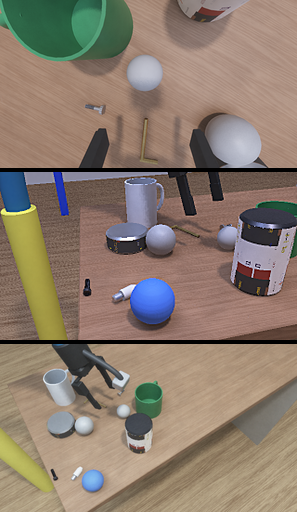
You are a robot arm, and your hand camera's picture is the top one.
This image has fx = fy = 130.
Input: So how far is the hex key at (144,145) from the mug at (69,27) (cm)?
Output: 19.9 centimeters
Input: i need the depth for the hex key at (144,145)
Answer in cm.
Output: 19.9 centimeters
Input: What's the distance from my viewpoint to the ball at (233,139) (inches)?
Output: 5.2 inches
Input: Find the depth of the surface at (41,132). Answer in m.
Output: 0.225 meters
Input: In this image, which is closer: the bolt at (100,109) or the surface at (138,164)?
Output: The bolt at (100,109)
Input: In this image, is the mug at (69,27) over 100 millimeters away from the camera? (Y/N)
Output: Y
